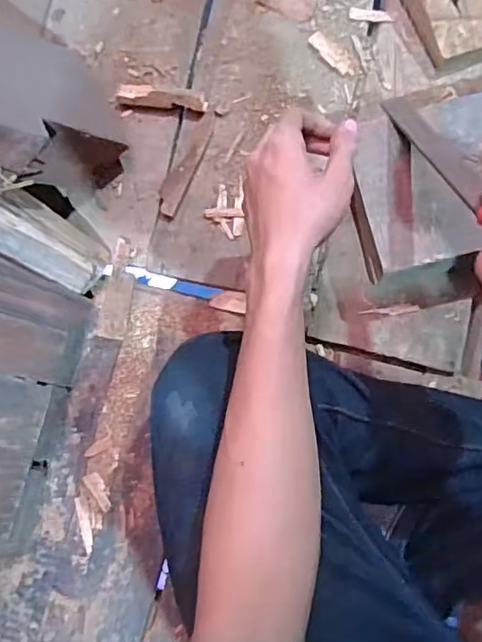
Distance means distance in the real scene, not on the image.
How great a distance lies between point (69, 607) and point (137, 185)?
18.38 inches

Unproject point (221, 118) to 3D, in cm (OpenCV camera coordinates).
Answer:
(-2.2, -22.8, 62.3)

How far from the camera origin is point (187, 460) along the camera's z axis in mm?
407

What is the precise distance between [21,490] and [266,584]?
0.313m

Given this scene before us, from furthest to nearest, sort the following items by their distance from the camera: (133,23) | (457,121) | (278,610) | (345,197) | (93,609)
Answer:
(133,23) → (93,609) → (457,121) → (345,197) → (278,610)

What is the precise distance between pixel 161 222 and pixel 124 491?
297 mm

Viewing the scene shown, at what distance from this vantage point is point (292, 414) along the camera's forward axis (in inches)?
14.42

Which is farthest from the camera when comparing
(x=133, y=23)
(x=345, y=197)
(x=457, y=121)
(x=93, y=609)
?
(x=133, y=23)

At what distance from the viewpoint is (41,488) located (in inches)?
23.18

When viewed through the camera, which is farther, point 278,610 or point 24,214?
point 24,214

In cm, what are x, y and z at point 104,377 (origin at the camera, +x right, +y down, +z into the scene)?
(-15.0, 6.2, 60.4)

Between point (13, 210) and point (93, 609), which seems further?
point (93, 609)

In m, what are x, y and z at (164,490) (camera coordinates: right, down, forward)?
(-0.061, 0.134, 0.437)

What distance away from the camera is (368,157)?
1.683 feet

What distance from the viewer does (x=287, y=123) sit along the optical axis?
404 mm

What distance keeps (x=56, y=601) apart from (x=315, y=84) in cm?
63.2

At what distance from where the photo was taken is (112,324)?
0.578 m

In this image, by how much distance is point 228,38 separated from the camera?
63.8 cm

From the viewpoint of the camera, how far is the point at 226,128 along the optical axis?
24.45 inches

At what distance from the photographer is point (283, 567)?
34.7cm

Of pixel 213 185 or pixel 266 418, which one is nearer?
pixel 266 418

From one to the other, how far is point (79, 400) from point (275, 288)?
1.067 ft

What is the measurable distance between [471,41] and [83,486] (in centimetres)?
62.3
